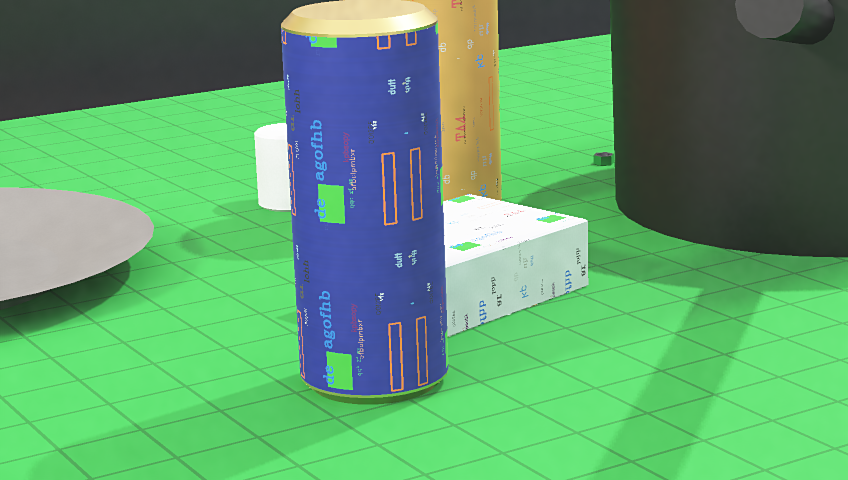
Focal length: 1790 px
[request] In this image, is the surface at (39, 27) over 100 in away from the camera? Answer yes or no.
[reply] no
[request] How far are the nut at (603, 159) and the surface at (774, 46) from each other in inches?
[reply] About 7.8 in, straight-line.
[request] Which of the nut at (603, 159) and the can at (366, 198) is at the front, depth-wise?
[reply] The can, I think.
